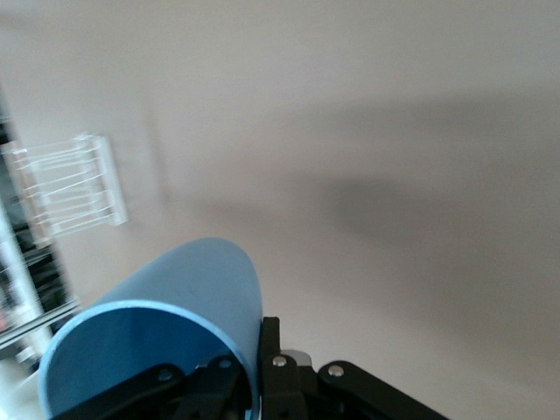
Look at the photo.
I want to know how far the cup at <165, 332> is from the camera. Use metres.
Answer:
Roughly 0.19 metres.
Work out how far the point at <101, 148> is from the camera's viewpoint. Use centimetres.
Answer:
Depth: 85 centimetres.
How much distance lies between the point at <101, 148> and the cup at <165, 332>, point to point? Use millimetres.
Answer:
Close to 803 millimetres.
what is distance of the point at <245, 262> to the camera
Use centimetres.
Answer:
19 centimetres.
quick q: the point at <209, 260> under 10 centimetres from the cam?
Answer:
No.
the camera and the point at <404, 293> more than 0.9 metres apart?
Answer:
No.
